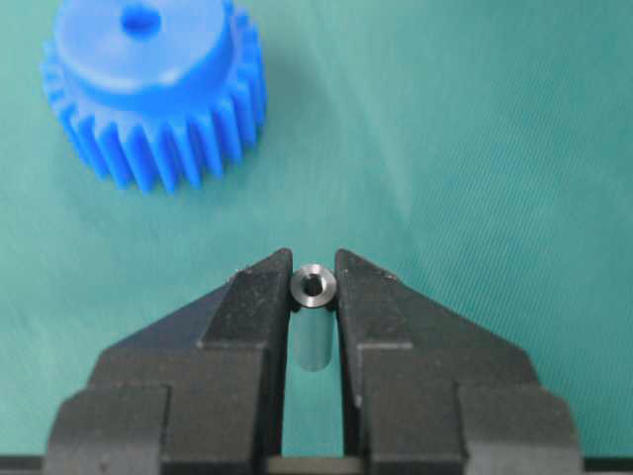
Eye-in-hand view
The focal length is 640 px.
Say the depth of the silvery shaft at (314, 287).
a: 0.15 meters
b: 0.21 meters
a
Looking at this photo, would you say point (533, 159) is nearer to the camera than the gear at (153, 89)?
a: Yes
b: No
b
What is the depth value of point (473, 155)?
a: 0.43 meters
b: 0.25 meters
b
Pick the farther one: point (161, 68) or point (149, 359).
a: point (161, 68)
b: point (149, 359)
a
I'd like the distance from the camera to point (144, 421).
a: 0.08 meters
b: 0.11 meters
a
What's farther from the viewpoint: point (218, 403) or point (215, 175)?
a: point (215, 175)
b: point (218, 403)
a
